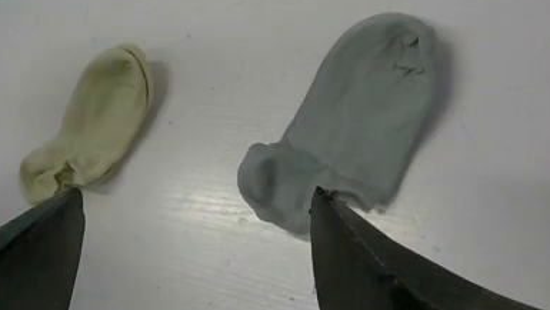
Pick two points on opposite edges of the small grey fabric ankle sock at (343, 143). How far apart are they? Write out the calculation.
Actual span ≈ 15.0 cm
Endpoints: (278, 225), (433, 34)
Apparent span = sqrt((433 - 278)^2 + (225 - 34)^2) = 246 px
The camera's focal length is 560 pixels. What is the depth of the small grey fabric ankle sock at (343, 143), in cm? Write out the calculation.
Distance from the camera = focal length * actual span / apparent span = 560 * 15.0 / 246 = 34.1 cm
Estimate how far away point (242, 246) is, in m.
0.380
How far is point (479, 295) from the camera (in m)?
0.082
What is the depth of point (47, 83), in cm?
52.6
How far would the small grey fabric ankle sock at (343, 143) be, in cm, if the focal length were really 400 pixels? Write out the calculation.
Distance from the camera = focal length * actual span / apparent span = 400 * 15.0 / 246 = 24.4 cm
